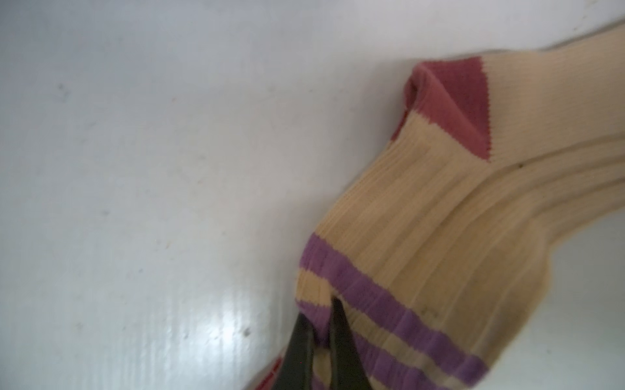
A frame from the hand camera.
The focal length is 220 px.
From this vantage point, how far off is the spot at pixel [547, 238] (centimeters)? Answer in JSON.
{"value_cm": 9.6}
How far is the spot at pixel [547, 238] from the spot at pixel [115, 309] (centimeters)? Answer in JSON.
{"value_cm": 19.2}
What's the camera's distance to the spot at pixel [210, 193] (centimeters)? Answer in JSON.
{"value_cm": 9.9}
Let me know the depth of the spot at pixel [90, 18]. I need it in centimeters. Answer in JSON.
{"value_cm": 10.1}
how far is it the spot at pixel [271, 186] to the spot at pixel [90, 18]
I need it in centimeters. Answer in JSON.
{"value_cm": 11.1}
